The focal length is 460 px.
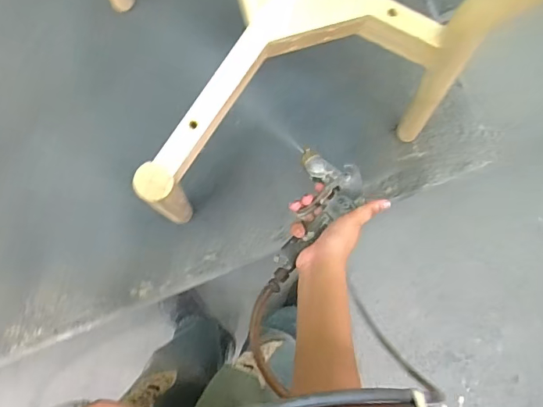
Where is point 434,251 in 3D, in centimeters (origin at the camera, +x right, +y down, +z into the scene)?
(46.4, 13.2, 130.7)

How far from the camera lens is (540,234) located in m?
1.341

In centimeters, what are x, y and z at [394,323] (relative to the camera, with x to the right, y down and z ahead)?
(33.4, 32.2, 125.3)

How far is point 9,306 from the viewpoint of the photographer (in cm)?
86.7

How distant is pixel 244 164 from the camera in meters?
0.882

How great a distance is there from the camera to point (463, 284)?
1298 millimetres

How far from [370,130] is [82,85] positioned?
579 millimetres

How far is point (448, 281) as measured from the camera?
1.299m

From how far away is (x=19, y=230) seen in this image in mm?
878

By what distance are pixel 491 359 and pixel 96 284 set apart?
1030mm

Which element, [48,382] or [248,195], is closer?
[248,195]

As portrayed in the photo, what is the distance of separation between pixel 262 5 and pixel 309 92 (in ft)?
1.307

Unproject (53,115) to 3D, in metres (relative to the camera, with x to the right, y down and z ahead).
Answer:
(-0.430, -0.176, 0.898)

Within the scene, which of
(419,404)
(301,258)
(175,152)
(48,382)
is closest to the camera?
(419,404)

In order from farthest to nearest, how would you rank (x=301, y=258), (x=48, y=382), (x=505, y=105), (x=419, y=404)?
(x=505, y=105) → (x=48, y=382) → (x=301, y=258) → (x=419, y=404)

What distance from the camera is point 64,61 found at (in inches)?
35.17

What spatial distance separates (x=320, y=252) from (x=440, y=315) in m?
0.885

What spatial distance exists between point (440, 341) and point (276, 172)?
2.419ft

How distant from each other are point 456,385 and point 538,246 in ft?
1.529

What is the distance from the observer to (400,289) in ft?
4.161

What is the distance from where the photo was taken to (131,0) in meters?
0.849

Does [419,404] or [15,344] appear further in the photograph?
[15,344]

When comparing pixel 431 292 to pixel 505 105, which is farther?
pixel 505 105
